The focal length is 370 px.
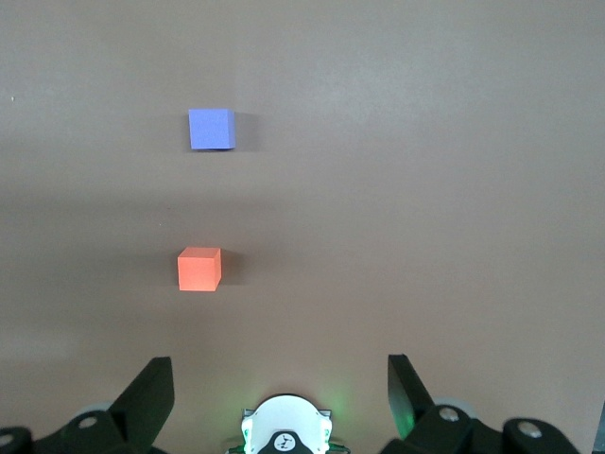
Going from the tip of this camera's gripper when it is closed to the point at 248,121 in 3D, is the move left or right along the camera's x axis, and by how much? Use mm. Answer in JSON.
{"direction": "left", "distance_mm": 85}

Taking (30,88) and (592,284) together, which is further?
(592,284)

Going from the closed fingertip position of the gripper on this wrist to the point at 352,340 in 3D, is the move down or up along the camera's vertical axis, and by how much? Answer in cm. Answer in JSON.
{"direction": "down", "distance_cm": 16.3}

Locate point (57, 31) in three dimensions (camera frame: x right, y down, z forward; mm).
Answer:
(-397, -315, 581)

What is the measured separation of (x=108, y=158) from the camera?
24.86 inches

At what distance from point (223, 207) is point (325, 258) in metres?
0.21

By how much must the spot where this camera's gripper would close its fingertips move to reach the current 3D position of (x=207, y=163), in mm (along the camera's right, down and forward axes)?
(-159, -173, 472)

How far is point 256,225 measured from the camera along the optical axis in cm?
66.5

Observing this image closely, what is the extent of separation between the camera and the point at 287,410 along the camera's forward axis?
72.3 centimetres

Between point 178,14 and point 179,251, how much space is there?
0.40 meters

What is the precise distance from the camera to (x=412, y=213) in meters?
0.66

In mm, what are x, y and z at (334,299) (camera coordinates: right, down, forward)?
(56, 136, 702)

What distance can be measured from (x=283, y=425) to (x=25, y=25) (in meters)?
0.81

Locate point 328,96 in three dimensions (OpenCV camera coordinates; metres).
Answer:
(0.039, -0.219, 0.609)

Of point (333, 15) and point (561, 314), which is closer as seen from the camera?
point (333, 15)

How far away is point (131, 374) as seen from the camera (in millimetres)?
740

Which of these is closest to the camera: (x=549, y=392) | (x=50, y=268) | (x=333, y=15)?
(x=333, y=15)

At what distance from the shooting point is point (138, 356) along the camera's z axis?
2.394ft

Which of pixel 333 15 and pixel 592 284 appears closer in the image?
pixel 333 15

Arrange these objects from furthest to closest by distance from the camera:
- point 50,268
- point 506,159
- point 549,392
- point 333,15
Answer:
point 549,392 > point 50,268 > point 506,159 > point 333,15

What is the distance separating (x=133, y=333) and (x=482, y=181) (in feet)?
2.36

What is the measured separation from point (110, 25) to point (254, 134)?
283 millimetres

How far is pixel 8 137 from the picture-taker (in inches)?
24.42

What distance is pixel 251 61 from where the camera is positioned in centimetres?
59.4

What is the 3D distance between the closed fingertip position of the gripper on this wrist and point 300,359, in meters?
0.61

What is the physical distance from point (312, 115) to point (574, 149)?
1.519 feet

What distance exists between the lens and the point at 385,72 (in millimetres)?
601
